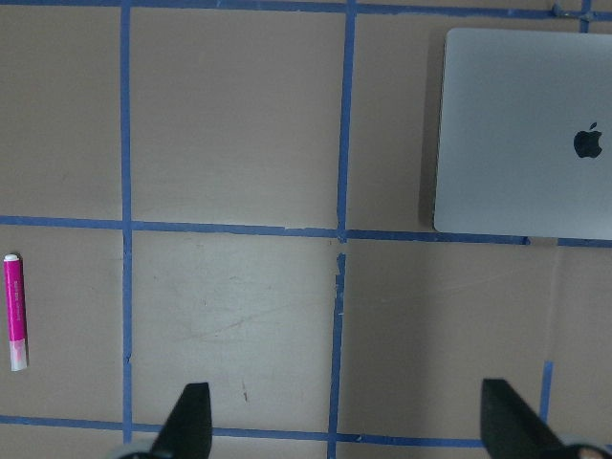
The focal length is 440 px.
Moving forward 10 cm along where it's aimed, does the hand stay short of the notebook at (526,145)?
yes
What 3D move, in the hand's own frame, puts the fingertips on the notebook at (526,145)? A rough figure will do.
0.22 m to the right, 0.11 m up and 0.32 m forward
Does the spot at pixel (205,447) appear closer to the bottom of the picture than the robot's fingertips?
yes
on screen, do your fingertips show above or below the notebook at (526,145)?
below
